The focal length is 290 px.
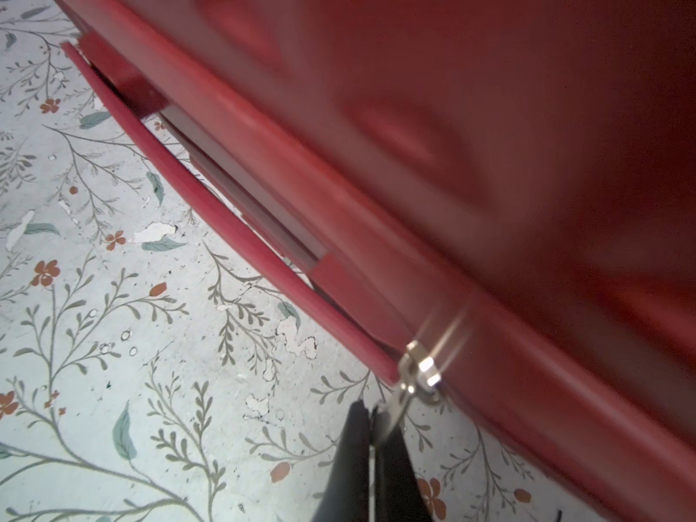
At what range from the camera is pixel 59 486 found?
17.3 centimetres

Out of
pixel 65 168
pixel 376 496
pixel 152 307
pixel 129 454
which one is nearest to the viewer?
pixel 376 496

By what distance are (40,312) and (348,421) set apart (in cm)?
24.2

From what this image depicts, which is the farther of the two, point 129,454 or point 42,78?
point 42,78

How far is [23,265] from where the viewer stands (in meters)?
0.229

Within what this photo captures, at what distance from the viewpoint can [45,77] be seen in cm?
31.0

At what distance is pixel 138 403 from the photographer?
0.185 m

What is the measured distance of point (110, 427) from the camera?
0.596 feet

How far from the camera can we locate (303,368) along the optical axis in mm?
183

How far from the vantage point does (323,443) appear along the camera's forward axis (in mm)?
167

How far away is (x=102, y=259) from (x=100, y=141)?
0.112 m

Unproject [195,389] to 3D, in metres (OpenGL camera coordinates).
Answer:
(-0.091, -0.072, -0.185)

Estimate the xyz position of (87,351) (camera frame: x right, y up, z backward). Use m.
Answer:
(-0.164, -0.053, -0.200)

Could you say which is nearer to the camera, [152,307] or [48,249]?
[152,307]

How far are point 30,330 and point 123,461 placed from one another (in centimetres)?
10.9

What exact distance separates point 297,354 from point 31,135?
0.307m

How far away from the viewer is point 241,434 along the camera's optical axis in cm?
17.3
